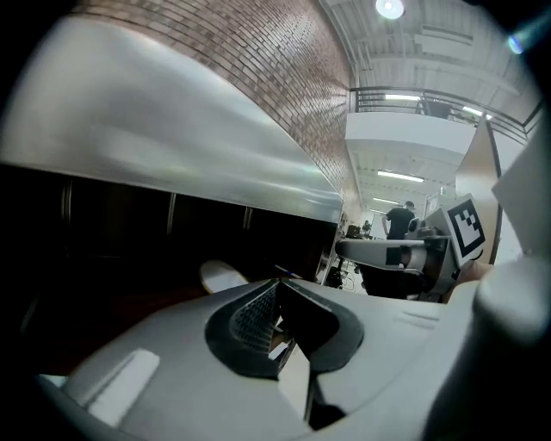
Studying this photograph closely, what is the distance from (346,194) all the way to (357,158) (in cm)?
101.6

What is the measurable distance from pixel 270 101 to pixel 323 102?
0.997m

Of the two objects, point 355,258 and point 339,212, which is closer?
point 355,258

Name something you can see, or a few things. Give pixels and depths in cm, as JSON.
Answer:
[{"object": "slipper", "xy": [222, 276], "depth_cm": 31.5}]

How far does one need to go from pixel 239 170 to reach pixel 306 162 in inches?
3.94

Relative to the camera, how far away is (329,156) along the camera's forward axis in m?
1.628

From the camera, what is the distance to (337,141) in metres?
1.825

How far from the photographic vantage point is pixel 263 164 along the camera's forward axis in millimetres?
104

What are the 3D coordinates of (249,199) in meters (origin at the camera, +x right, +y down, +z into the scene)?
(-0.022, -0.014, 0.101)

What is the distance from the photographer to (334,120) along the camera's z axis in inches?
61.56

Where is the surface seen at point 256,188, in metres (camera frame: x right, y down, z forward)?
(-0.017, -0.024, 0.104)

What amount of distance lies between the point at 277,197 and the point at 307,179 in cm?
6.5

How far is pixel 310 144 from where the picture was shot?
45.79 inches

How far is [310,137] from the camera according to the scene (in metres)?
1.137

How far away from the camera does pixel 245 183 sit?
9.5 centimetres

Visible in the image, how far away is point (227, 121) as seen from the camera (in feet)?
0.235

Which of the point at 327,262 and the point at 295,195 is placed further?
the point at 327,262

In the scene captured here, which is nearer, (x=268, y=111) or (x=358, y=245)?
(x=358, y=245)
